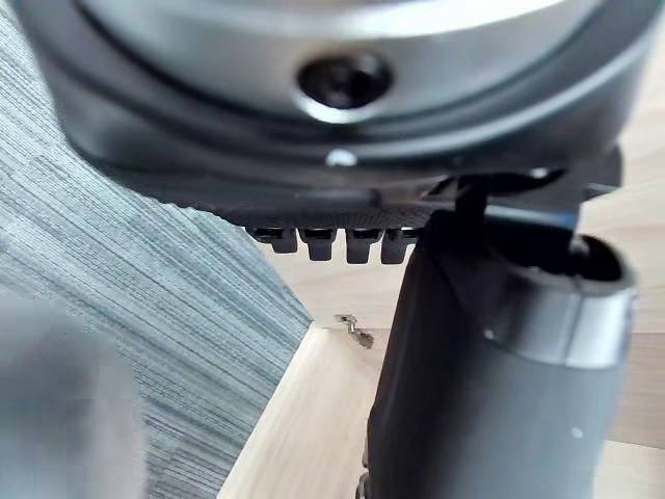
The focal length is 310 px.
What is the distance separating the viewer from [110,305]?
0.447 meters

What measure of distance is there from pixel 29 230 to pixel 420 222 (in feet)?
1.722

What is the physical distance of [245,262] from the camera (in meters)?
0.594

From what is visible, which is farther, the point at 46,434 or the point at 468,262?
the point at 46,434

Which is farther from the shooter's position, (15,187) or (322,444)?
(322,444)

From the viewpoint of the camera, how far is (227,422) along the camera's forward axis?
0.554m

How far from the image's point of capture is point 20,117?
15.28 inches

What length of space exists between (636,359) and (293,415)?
537mm

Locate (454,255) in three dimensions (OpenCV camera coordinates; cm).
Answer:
(1.9, -0.2, 5.4)

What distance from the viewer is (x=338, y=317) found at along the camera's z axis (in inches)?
25.54

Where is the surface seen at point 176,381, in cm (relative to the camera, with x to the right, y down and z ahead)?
(-27.4, 18.5, 50.1)

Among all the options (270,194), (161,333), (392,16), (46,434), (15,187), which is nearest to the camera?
(392,16)

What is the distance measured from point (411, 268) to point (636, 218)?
30.6cm

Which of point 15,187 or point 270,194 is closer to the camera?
point 270,194

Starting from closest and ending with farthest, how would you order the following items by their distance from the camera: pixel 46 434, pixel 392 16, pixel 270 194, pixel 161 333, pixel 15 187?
1. pixel 392 16
2. pixel 270 194
3. pixel 46 434
4. pixel 15 187
5. pixel 161 333

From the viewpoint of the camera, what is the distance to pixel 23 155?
0.389 metres

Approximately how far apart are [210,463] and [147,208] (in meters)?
0.437

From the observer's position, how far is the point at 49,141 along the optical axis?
0.408 meters

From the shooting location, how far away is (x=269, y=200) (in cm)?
6.9

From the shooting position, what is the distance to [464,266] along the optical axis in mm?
52

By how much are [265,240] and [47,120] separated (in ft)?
1.623

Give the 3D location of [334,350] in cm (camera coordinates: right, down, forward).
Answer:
(-2.7, 18.5, 67.8)

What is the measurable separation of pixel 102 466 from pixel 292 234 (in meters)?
0.105
